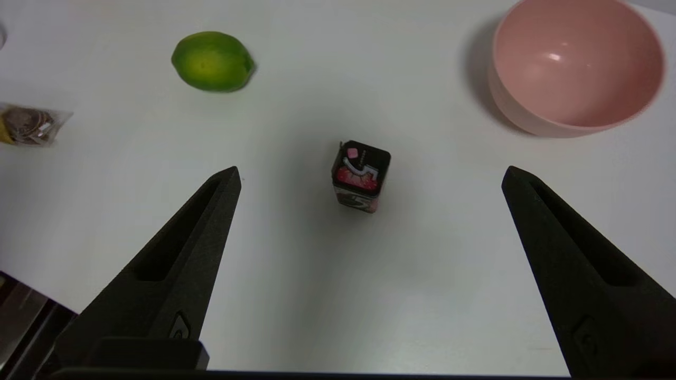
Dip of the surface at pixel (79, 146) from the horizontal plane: 0°
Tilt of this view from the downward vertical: 17°
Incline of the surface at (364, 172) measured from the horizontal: 2°
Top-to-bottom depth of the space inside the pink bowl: 0.07 m
